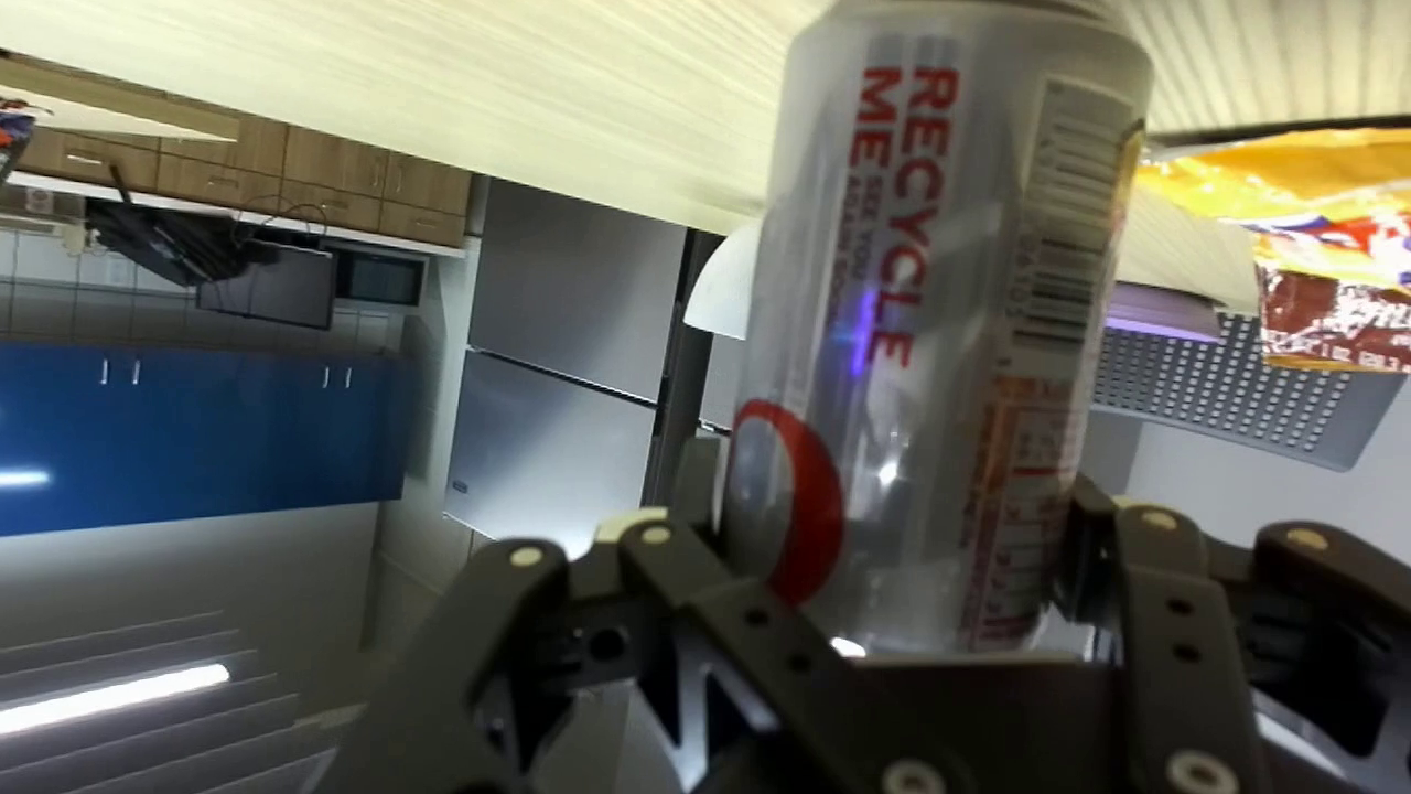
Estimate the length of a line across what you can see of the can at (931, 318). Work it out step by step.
Real size ≈ 5.2 cm
Edges: (753, 291), (1098, 344)
Size in the image = √((1098 − 753)² + (344 − 291)²) = 349 px
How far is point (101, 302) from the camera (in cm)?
415.9
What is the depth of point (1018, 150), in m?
0.108
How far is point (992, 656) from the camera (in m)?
0.099
